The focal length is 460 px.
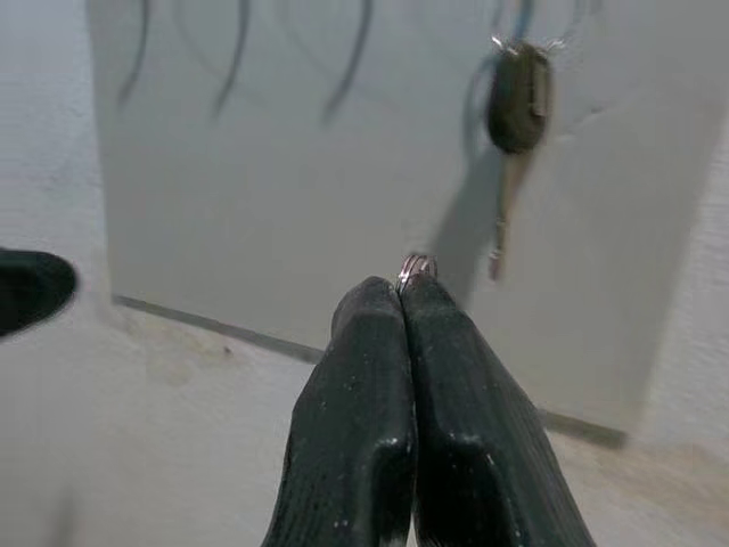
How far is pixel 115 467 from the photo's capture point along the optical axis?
348 mm

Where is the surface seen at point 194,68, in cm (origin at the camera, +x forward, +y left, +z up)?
(23.1, 8.6, 9.9)

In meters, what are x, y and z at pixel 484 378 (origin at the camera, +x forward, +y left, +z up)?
(0.064, -0.016, -0.015)

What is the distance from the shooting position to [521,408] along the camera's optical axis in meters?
0.063

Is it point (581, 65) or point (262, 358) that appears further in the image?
point (262, 358)

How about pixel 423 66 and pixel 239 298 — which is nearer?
pixel 423 66

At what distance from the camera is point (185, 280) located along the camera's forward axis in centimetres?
26.9

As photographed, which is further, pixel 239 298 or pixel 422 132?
pixel 239 298

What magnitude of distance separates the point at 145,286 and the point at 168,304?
0.020 meters

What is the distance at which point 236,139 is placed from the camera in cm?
23.0

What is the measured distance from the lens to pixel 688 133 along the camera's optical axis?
0.155 metres

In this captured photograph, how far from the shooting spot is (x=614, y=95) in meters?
0.161

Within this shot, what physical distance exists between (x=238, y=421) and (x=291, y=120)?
0.587 ft

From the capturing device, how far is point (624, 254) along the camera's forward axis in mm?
171

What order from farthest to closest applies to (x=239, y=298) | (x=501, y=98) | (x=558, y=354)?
(x=239, y=298)
(x=558, y=354)
(x=501, y=98)

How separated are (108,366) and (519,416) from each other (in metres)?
0.331

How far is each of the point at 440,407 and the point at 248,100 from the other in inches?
7.87

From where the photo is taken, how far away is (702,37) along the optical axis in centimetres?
14.8

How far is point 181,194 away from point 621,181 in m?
0.211

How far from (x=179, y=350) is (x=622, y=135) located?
26.0 cm

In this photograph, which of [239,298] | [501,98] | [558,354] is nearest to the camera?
[501,98]

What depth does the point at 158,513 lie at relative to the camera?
13.28 inches

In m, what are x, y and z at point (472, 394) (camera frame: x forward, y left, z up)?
(0.061, -0.014, -0.017)
